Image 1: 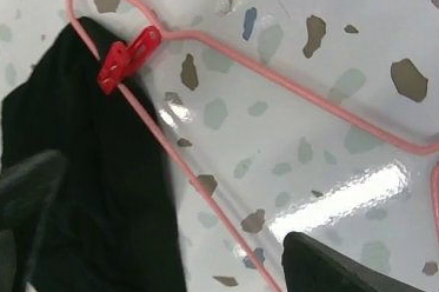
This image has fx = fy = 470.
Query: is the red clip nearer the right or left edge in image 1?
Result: left
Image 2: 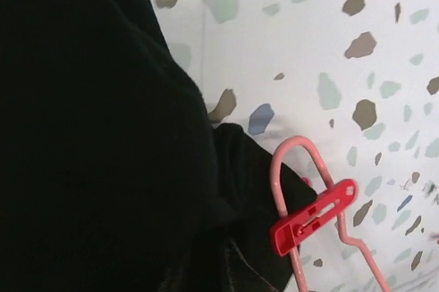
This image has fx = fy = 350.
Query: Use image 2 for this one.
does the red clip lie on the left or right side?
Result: right
